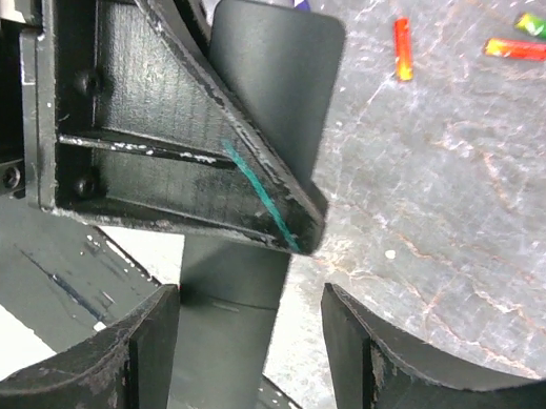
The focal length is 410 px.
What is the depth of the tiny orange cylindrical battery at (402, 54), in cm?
29.1
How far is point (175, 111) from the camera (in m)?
0.118
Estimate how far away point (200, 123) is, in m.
0.118
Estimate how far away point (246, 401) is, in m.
0.167
